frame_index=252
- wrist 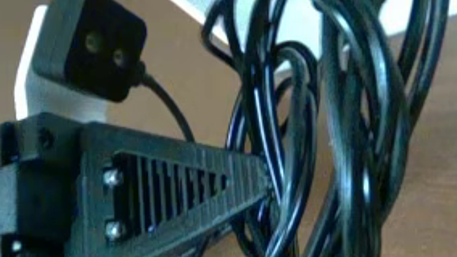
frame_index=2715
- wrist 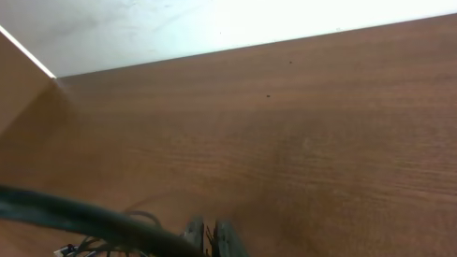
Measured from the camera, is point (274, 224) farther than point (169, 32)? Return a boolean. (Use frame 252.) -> false
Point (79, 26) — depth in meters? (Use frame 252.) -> The depth is 0.229 m.
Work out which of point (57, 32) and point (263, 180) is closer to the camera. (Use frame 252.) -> Point (263, 180), it seems.
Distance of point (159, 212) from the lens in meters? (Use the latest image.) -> 0.362 m.
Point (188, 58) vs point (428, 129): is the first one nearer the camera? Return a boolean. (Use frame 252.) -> false
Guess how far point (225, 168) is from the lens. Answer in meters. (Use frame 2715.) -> 0.361 m.
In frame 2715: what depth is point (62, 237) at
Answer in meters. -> Somewhere near 0.412 m.
